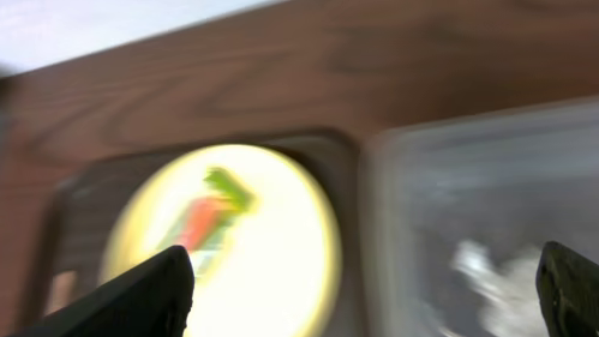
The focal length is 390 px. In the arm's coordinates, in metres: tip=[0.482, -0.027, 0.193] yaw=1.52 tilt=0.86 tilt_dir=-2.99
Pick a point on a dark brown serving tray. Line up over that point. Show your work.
Dark brown serving tray: at (94, 194)
Spot straight below the gripper: (420, 297)
Gap right in the picture ≈ -0.294 m
Gap up in the picture ≈ 0.086 m
Picture right, in the arm's axes = (cos(yaw), sin(yaw)) = (cos(1.52), sin(1.52)) = (0.051, 0.999)
Picture up, in the arm's axes = (-sin(yaw), cos(yaw)) = (-0.999, 0.051)
Move = gap right × picture right + gap up × picture up = -0.294 × (0.051, 0.999) + 0.086 × (-0.999, 0.051) = (-0.101, -0.289) m
New position = tip + move = (0.482, -0.027) + (-0.101, -0.289) = (0.381, -0.316) m
Length of the move = √((-0.101)² + (-0.289)²) = 0.306 m
Already lined up (within 0.02 m)? 0.306 ≥ 0.02, so no
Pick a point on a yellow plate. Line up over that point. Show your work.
Yellow plate: at (265, 288)
Spot straight below the gripper: (420, 297)
Gap right in the picture ≈ -0.113 m
Gap up in the picture ≈ 0.006 m
Picture right, in the arm's axes = (cos(yaw), sin(yaw)) = (cos(1.52), sin(1.52)) = (0.051, 0.999)
Picture up, in the arm's axes = (-sin(yaw), cos(yaw)) = (-0.999, 0.051)
Move = gap right × picture right + gap up × picture up = -0.113 × (0.051, 0.999) + 0.006 × (-0.999, 0.051) = (-0.012, -0.113) m
New position = tip + move = (0.482, -0.027) + (-0.012, -0.113) = (0.470, -0.140) m
Length of the move = √((-0.012)² + (-0.113)²) = 0.114 m
Already lined up (within 0.02 m)? 0.114 ≥ 0.02, so no
